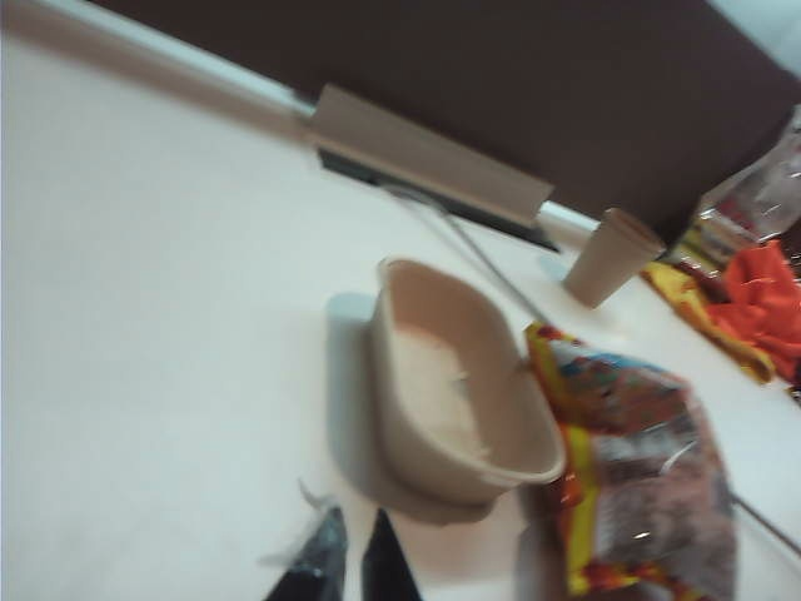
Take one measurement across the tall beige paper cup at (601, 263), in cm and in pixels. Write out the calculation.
Real size ~ 11.8 cm
Edges: (572, 293), (642, 223)
Size in pixels = sqrt((642 - 572)**2 + (293 - 223)**2) = 99 px
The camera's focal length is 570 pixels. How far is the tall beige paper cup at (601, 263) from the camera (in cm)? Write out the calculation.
Distance = focal length * real size / size in pixels = 570 * 11.8 / 99 = 67.9 cm
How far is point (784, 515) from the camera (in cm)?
52.7
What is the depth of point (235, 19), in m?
0.597
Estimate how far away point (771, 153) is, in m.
0.929
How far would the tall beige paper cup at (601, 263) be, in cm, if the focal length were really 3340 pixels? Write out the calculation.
Distance = focal length * real size / size in pixels = 3340 * 11.8 / 99 = 398.1 cm
